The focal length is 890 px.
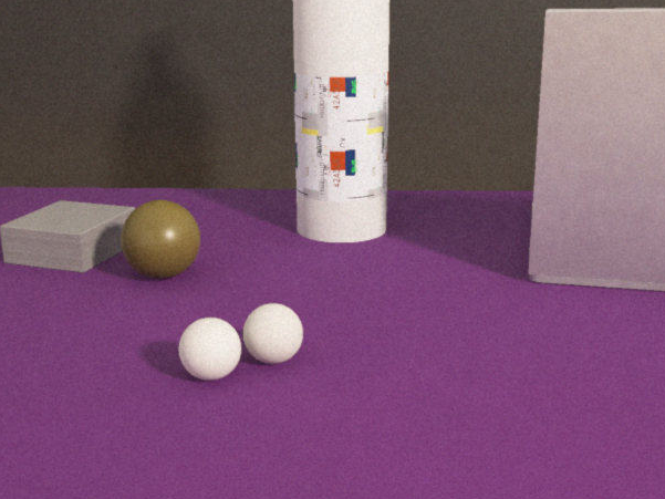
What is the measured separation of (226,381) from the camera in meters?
0.571

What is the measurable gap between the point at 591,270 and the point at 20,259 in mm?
489

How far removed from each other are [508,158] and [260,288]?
21.25 inches

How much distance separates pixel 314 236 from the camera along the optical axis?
0.854 m

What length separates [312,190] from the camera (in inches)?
33.12

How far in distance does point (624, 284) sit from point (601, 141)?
0.395ft

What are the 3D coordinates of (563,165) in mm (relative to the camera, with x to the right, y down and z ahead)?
(176, -64, 695)

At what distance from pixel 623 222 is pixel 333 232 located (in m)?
0.265

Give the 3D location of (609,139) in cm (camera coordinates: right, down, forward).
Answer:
(20.6, -8.2, 68.0)

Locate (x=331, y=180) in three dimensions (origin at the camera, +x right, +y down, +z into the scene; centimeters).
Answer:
(-0.1, -6.4, 82.9)

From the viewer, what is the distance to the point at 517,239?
2.797ft

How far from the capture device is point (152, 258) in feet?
2.359

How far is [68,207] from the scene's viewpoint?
2.755ft

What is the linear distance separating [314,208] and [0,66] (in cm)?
57.6

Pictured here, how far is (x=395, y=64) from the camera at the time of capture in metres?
1.137

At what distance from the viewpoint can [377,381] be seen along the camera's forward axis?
0.571 m

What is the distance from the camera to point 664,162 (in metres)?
0.678
